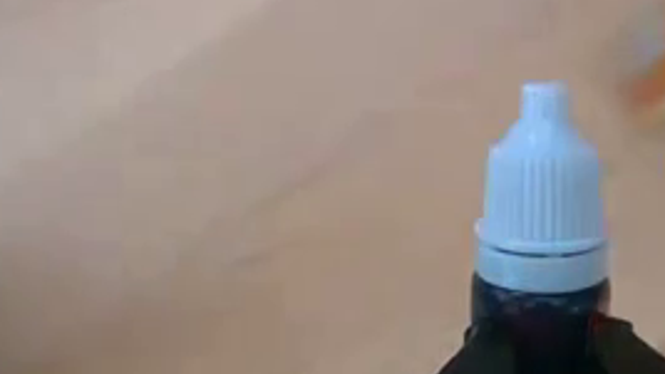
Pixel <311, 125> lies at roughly 0.229 metres from the camera.
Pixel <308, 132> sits 0.229 metres from the camera.
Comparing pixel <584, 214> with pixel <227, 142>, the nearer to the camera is pixel <584, 214>.
